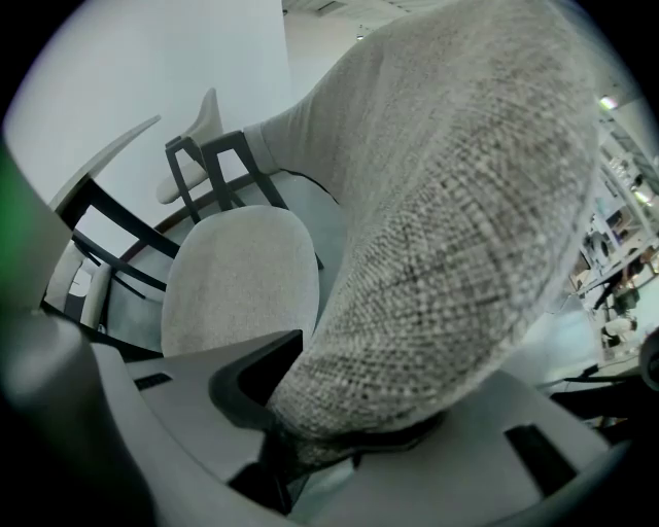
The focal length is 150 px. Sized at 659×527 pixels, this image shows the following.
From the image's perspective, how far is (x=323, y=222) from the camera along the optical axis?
96.5 cm

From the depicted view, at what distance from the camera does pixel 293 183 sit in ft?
3.90

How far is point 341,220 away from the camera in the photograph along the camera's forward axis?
975 mm

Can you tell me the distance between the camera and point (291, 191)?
113.1 centimetres

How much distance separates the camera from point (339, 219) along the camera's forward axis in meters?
0.98

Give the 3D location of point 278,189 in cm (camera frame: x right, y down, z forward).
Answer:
(-41.0, -56.5, 114.9)

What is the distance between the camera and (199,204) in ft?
3.49

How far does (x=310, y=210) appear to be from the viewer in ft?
3.36

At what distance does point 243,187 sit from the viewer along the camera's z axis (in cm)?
120.4

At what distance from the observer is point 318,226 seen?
94.7 centimetres
